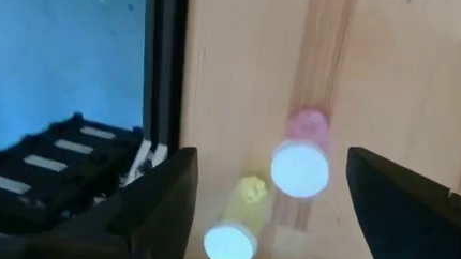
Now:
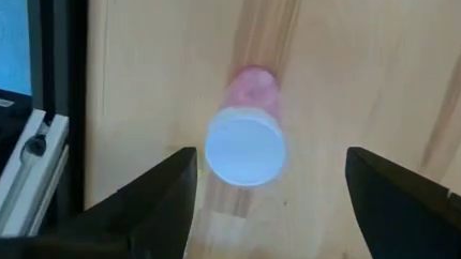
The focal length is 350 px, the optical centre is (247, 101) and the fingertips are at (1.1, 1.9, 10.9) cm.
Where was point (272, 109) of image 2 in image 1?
[322, 140]
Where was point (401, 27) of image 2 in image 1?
[428, 74]
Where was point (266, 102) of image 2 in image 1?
[317, 135]
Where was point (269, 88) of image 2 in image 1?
[320, 124]
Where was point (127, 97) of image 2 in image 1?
[211, 132]
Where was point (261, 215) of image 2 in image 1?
[318, 231]
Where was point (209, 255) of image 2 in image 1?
out of view
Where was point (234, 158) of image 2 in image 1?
[292, 176]
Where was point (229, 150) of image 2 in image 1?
[289, 173]
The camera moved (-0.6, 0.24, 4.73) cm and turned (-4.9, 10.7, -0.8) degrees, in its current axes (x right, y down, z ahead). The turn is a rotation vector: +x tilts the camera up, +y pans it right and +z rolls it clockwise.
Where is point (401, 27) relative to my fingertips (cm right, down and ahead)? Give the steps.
In image 1: (428, 74)
Lens distortion: small
Corrected for the turn = (428, 74) rotated by (4.9, -10.7, 0.8) degrees = (353, 49)
Parallax in x = 353 - 401 = -48 px
Pixels from centre = 353 - 247 = 106 px
Depth = (focal length * move right - pixels from centre * move ahead) / parallax = (350 * (-0.6) - 106 * 4.73) / (-48) = (-210 - 501.38) / (-48) = -711.38 / (-48) = 14.8 cm
Right of the camera = (x - centre x) * depth / focal length = (401 - 247) * 14.8 / 350 = 6.5 cm
Down from the camera = (y - centre y) * depth / focal length = (27 - 101) * 14.8 / 350 = -3.1 cm
Offset = (right, down, depth) - fingertips = (6.5, -3.1, 14.8) - (1.1, 1.9, 10.9) = (5.4, -5.0, 3.9) cm
If I closed now, would that point be between the fingertips? no
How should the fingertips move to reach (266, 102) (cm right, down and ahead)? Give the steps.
In image 1: (317, 135)
Lens distortion: small
Corrected for the turn = (317, 135) rotated by (4.9, -10.7, 0.8) degrees = (250, 105)
Parallax in x = 250 - 266 = -16 px
Pixels from centre = 250 - 247 = 3 px
Depth = (focal length * move right - pixels from centre * move ahead) / parallax = (350 * (-0.6) - 3 * 4.73) / (-16) = (-210 - 14.19) / (-16) = -224.19 / (-16) = 14.0 cm
Right of the camera = (x - centre x) * depth / focal length = (266 - 247) * 14.0 / 350 = 0.8 cm
Down from the camera = (y - centre y) * depth / focal length = (102 - 101) * 14.0 / 350 = 0.0 cm
Offset = (right, down, depth) - fingertips = (0.8, 0.0, 14.0) - (1.1, 1.9, 10.9) = (-0.3, -1.9, 3.1) cm
If I closed now, would that point be between the fingertips? no
